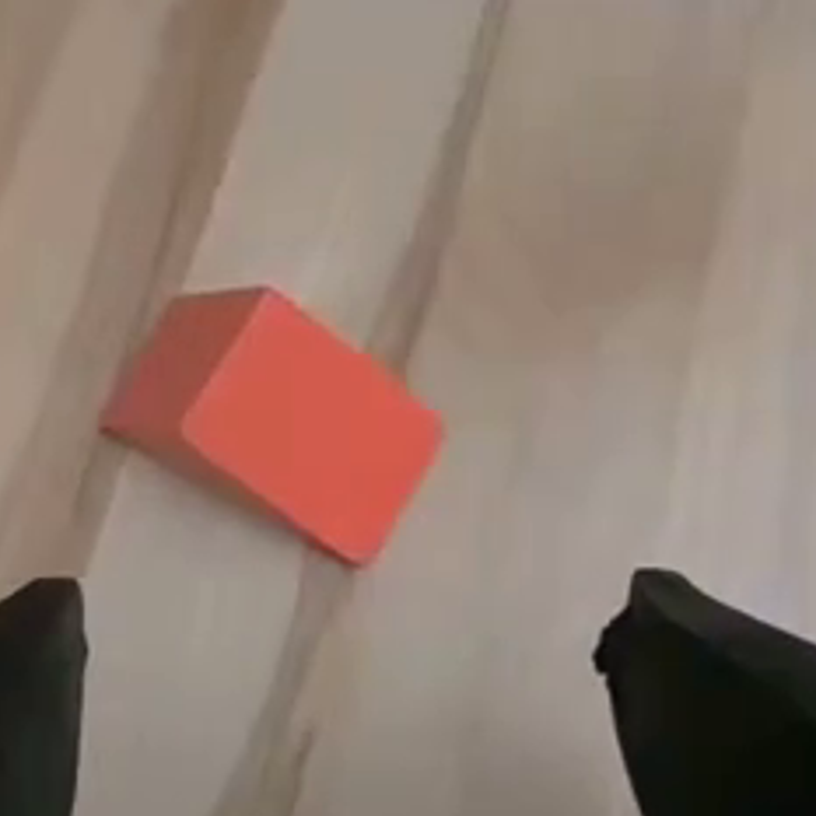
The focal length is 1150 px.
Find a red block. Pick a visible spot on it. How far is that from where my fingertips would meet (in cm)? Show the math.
Where the fingertips would meet: pixel (357, 625), depth ≈ 10.9 cm
Red block: pixel (274, 418), depth ≈ 18.3 cm
Ahead = object depth - fingertip depth = 18.3 - 10.9 = 7.4 cm
Right of the fingertips ≈ -0.6 cm
Down from the fingertips ≈ -2.1 cm
Distance = sqrt(ahead^2 + right^2 + down^2) = sqrt(7.4^2 + (-0.6)^2 + (-2.1)^2) = 7.7 cm
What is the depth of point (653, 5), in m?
0.221
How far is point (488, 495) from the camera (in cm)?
19.4
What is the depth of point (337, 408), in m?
0.186
